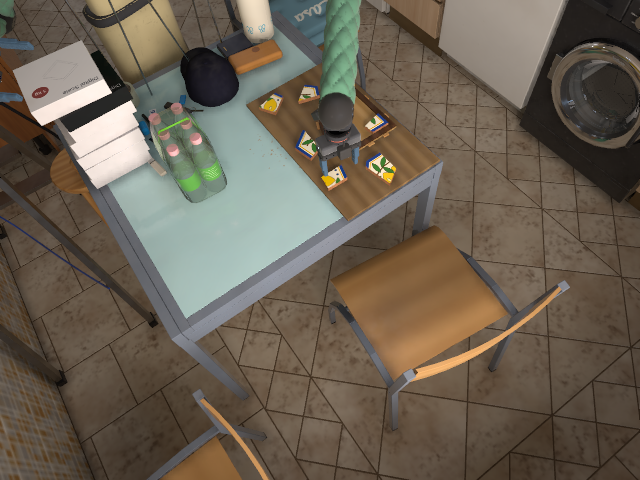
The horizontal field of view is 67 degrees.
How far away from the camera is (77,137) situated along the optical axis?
1.277 metres

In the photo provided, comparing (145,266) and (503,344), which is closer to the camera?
(145,266)

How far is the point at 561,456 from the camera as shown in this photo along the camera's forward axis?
1.698 meters

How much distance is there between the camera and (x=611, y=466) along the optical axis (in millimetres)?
1671

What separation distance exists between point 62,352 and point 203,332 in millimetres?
1128

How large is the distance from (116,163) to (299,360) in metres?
1.026

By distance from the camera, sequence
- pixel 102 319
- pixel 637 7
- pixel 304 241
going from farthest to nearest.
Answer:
pixel 102 319, pixel 637 7, pixel 304 241

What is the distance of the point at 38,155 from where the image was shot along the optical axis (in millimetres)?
2031

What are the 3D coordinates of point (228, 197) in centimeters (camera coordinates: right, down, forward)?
(-26.3, -12.2, 138.5)

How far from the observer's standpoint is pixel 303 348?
1.965 m

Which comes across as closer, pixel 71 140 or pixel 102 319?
pixel 71 140

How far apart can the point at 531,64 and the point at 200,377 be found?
1955mm

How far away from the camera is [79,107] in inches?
48.16

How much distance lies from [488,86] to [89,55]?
202.0 cm

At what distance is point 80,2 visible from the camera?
127.98 inches

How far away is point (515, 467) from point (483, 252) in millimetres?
852

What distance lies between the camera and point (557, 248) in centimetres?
208.5

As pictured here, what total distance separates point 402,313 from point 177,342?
27.28 inches

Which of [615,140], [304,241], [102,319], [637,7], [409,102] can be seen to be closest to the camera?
[304,241]

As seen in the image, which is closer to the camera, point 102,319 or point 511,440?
point 511,440

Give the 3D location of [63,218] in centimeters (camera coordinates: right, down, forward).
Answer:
(-127.1, -10.7, 238.6)

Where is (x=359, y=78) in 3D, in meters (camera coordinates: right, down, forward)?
(0.220, -0.900, 2.684)

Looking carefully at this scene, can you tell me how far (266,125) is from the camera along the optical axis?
4.904ft
